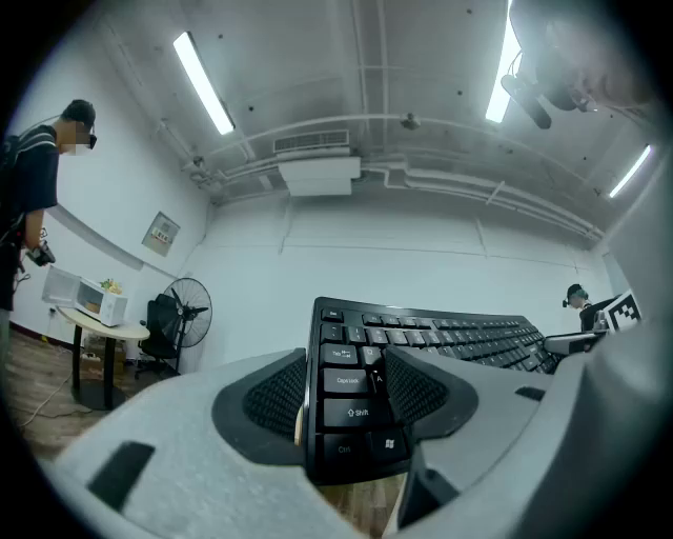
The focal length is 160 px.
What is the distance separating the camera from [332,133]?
130.6cm

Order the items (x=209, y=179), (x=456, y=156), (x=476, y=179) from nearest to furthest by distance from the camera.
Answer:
(x=476, y=179)
(x=456, y=156)
(x=209, y=179)

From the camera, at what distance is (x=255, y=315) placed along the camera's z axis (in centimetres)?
160.5

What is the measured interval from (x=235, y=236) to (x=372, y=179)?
2.183 m

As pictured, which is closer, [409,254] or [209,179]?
[409,254]

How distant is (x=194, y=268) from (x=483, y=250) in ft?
13.504

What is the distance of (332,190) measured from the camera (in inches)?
73.20

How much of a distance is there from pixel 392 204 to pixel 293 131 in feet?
5.183

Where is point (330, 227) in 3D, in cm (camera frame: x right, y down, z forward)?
(-11.6, -52.9, 194.7)

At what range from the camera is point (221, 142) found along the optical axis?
1467 mm

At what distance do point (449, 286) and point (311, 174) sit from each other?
1.983 metres

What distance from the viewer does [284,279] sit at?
1.734 metres

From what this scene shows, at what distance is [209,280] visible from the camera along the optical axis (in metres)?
1.860

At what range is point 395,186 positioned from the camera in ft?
5.333

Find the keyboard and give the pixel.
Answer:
[421, 335]

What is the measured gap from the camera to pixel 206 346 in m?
1.499

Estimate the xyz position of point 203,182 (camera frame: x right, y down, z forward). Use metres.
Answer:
(-2.219, -1.423, 1.912)

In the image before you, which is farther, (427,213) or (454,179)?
(427,213)
